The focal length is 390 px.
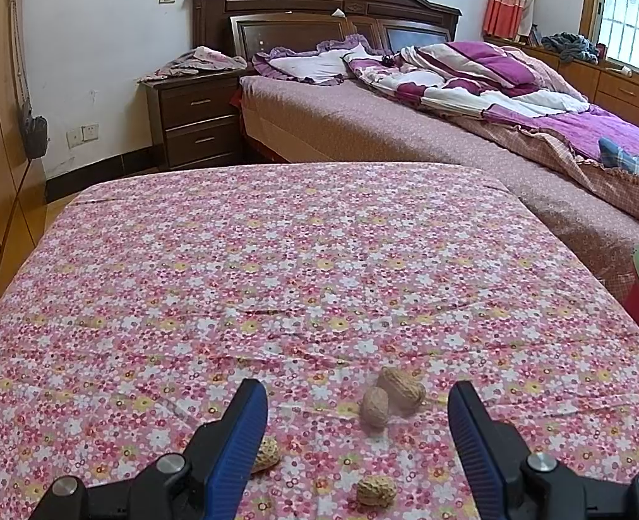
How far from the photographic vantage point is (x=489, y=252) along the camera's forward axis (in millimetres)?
336

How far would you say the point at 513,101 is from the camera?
4.476ft

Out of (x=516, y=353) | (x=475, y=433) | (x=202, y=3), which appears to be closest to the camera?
(x=475, y=433)

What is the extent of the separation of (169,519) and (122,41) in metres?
2.145

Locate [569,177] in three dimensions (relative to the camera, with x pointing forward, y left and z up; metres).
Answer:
(0.795, -0.603, 0.214)

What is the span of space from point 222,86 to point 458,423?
6.217 feet

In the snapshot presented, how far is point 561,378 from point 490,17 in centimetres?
367.6

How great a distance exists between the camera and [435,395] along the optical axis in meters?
0.208

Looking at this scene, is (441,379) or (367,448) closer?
(367,448)

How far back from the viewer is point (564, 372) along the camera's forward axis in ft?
0.701

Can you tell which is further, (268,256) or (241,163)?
(241,163)

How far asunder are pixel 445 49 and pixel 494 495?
1.960 m

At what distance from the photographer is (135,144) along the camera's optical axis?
6.212 feet

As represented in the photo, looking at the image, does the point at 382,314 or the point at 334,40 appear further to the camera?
the point at 334,40

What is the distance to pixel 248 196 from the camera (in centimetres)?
41.7

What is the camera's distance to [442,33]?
259.8 cm

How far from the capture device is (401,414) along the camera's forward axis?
0.649ft

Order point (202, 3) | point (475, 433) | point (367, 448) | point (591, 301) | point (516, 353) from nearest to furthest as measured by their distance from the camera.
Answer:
point (475, 433)
point (367, 448)
point (516, 353)
point (591, 301)
point (202, 3)

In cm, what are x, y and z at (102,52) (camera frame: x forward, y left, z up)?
(152.9, 111.7, 105.3)

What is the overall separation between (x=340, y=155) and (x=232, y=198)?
89.8 centimetres

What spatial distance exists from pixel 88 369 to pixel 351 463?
0.589ft

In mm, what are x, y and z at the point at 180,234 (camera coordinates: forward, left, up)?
(355, 134, 26)

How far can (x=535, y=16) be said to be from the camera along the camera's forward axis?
267.8 cm
